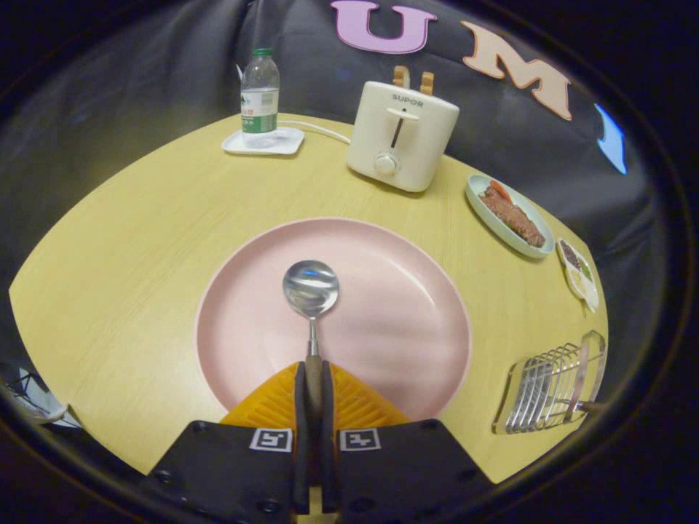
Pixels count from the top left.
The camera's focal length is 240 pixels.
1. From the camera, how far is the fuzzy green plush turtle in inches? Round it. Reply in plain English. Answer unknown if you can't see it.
unknown
2. depth of the white tray @ (263, 141)
Answer in inches. Round it. Reply in plain English. Answer unknown if you can't see it.
It's roughly 13 inches from the lens.
3. Point to the spoon, then give the depth in inches. Answer unknown if you can't see it.
(311, 299), 7 inches
4. Locate a toaster and estimate the distance from the camera (inches). Answer unknown if you can't see it.
(402, 135), 10 inches
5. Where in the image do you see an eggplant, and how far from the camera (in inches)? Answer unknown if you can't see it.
unknown
